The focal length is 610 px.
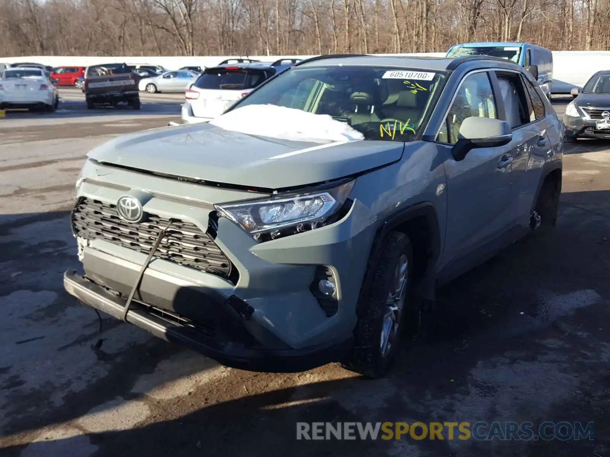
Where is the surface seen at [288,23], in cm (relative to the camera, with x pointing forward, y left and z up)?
(6141, 162, 2056)

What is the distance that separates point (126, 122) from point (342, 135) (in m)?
16.0

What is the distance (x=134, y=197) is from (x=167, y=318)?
66 cm

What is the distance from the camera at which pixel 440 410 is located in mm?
3477

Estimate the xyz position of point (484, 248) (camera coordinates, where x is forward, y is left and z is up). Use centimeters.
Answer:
(482, -141, -15)

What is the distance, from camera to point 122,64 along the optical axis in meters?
24.4

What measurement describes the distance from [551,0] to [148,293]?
49813mm

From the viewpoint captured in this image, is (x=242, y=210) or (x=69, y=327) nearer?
(x=242, y=210)

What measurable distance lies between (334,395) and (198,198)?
1445 millimetres

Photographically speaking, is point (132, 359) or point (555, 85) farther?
point (555, 85)

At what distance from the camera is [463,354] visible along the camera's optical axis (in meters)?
4.13

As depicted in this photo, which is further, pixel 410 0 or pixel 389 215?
pixel 410 0

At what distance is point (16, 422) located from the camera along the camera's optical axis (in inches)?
128

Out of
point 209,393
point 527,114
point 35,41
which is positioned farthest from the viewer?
point 35,41

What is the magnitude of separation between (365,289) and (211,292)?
33.1 inches

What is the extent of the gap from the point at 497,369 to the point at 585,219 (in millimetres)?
4375

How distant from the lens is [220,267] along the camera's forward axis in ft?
9.83

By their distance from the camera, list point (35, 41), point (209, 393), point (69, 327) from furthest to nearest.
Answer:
point (35, 41) → point (69, 327) → point (209, 393)

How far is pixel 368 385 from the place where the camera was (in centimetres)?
371

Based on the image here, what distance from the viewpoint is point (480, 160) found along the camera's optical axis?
441 centimetres

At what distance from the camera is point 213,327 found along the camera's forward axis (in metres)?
3.07

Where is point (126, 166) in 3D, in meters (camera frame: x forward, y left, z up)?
(3.38, 0.98, 0.34)

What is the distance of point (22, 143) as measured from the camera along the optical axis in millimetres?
13547
